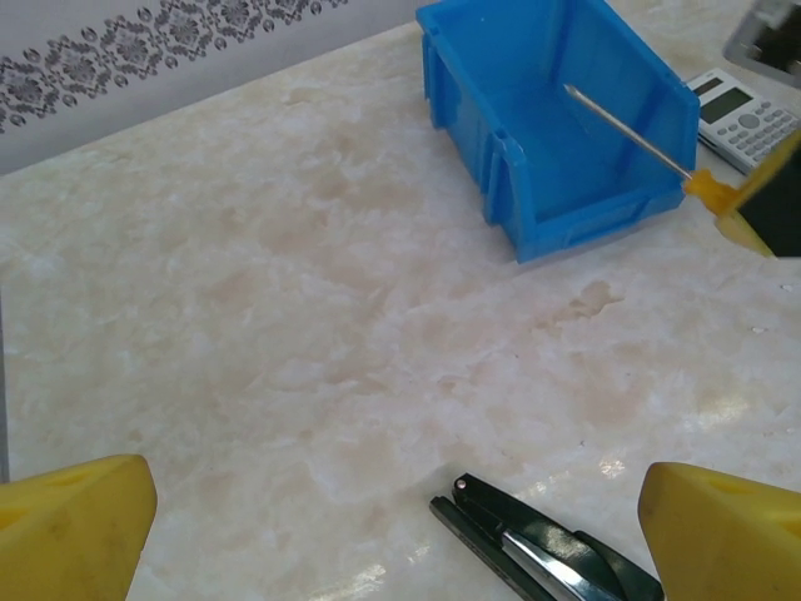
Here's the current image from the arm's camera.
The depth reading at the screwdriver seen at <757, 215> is 25 centimetres.
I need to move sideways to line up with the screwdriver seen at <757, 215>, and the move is 19 centimetres right.
